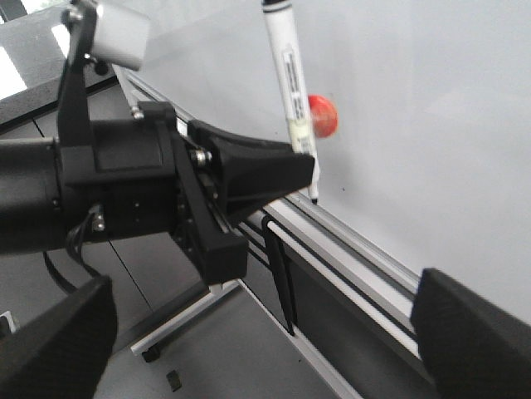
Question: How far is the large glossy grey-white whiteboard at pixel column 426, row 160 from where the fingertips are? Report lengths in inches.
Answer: The fingertips are 6.7 inches from the large glossy grey-white whiteboard at pixel column 426, row 160.

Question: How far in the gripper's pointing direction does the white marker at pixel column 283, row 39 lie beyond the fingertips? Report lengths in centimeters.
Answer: 13.6 centimeters along the approach axis.

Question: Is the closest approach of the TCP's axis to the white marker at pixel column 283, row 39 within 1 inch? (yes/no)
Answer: no

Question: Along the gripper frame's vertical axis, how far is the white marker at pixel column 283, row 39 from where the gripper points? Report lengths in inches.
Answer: The TCP, moving up or down in the gripper's own frame to center on the white marker at pixel column 283, row 39, needs to go 2.8 inches up.

